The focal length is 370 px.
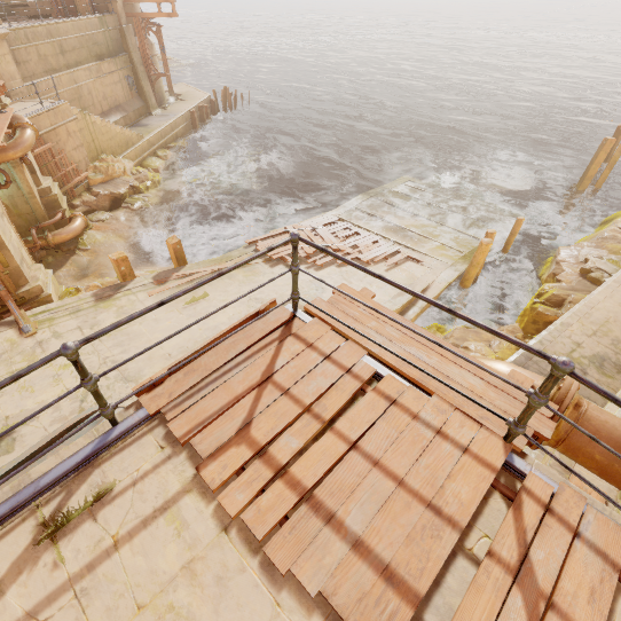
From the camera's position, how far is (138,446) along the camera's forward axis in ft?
9.43

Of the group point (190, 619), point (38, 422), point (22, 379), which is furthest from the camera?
point (22, 379)

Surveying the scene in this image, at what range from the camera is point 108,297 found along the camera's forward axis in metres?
10.2

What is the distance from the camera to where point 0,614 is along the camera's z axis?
6.96 ft

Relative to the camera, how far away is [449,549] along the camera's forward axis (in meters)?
2.42

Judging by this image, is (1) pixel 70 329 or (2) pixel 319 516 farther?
(1) pixel 70 329

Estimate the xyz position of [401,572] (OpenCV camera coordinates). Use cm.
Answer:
(54, 157, 232)

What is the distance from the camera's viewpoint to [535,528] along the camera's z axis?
253 centimetres

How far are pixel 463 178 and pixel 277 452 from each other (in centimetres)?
2394

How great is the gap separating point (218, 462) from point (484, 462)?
1.97 meters

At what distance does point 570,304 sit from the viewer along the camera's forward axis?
38.4 feet

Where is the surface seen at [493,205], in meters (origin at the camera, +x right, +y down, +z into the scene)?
(9.45, -5.50, 19.39)

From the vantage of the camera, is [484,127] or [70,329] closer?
[70,329]

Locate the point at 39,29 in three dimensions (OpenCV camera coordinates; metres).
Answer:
(-13.34, -13.85, 16.72)

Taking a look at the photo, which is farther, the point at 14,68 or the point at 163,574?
the point at 14,68

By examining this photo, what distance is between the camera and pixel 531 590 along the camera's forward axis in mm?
2290

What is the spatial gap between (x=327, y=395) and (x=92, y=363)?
287 inches

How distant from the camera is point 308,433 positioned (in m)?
2.95

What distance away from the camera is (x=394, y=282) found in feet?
9.37

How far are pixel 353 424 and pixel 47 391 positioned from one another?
24.5 ft

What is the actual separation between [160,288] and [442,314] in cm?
1005

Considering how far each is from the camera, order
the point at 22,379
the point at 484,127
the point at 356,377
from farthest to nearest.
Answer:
the point at 484,127 → the point at 22,379 → the point at 356,377

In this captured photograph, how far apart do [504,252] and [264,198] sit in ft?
41.1
